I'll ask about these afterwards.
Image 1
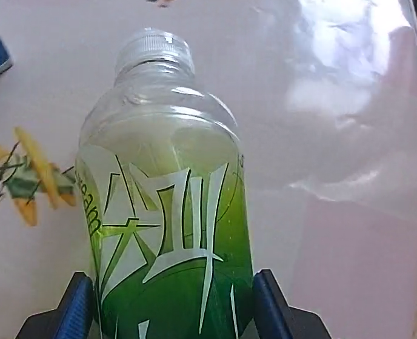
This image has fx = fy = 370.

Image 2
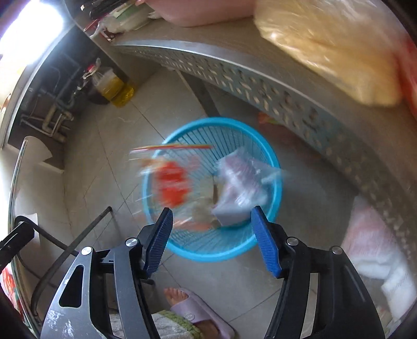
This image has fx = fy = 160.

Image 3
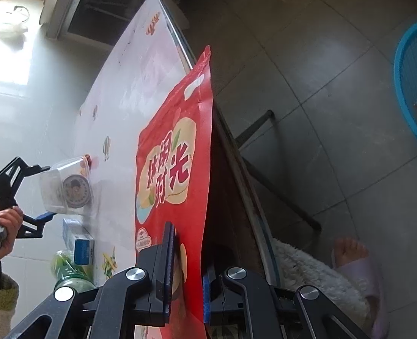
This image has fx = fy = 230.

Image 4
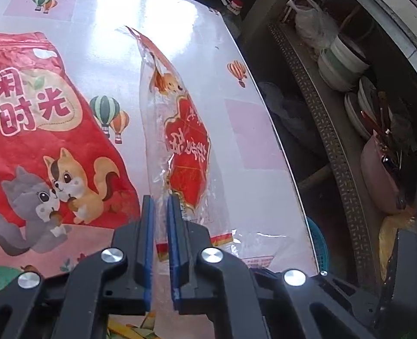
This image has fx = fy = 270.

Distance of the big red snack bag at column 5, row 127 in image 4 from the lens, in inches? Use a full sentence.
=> The image puts the big red snack bag at column 5, row 127 in image 4 at a depth of 5 in.
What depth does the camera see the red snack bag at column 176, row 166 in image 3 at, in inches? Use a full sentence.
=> The depth at the red snack bag at column 176, row 166 in image 3 is 5 in.
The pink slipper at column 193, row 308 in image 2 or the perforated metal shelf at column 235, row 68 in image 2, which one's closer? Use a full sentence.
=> The perforated metal shelf at column 235, row 68 in image 2 and the pink slipper at column 193, row 308 in image 2 differ in depth, and the closer of them is the perforated metal shelf.
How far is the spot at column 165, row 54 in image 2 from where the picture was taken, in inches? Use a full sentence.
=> The spot at column 165, row 54 in image 2 is at a depth of 11 in.
